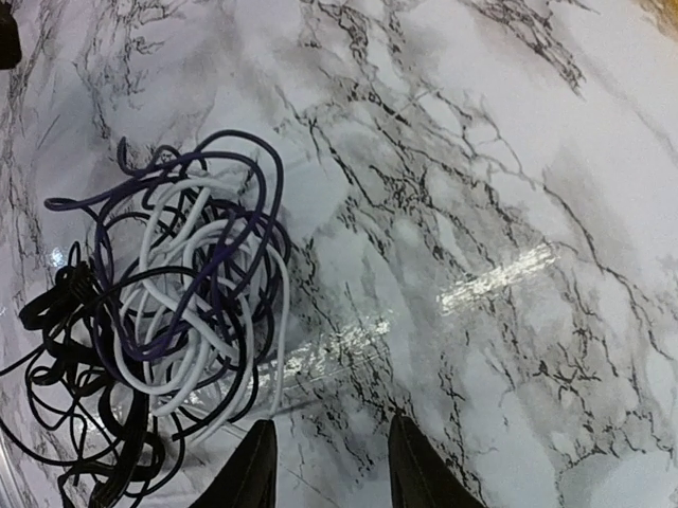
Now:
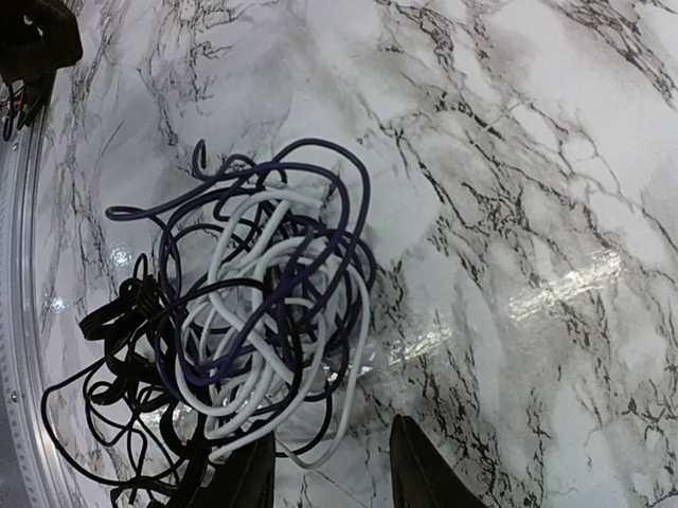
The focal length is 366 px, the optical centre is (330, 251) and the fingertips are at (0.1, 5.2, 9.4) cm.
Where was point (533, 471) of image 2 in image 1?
[451, 432]
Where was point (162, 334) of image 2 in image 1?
[98, 320]
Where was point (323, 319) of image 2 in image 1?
[245, 297]
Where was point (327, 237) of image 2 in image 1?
[246, 218]
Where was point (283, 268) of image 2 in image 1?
[206, 249]
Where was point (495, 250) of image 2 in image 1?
[400, 225]
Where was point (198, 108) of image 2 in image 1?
[130, 102]
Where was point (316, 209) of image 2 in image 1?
[235, 193]
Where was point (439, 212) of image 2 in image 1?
[347, 192]
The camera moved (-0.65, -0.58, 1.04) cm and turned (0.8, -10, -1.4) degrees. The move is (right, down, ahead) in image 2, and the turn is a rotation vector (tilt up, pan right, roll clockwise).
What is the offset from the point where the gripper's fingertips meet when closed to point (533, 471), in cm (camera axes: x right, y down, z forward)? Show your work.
Match in image 1: (451, 432)
Lens distortion: too large to triangulate
Depth by eye ≈ 8.8 cm
Right of the camera ≈ 6.4 cm
Down from the camera ≈ 6.9 cm
From the fingertips = (right, down, depth) - fingertips = (6.4, 6.9, 8.8) - (0.1, 5.2, 9.4) = (6.3, 1.7, -0.6) cm
Would the fingertips close on that exact spot? no
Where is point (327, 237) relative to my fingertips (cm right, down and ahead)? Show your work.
Match in image 1: (246, 218)
Lens distortion: too large to triangulate
Depth by eye ≈ 11.6 cm
Right of the camera = (x - centre x) · depth / focal length = (327 - 330) · 11.6 / 366 = -0.1 cm
Down from the camera = (y - centre y) · depth / focal length = (237 - 251) · 11.6 / 366 = -0.4 cm
From the fingertips = (right, down, depth) - fingertips = (-0.1, -0.4, 11.6) - (0.1, 5.2, 9.4) = (-0.2, -5.6, 2.2) cm
Would the fingertips close on that exact spot? no
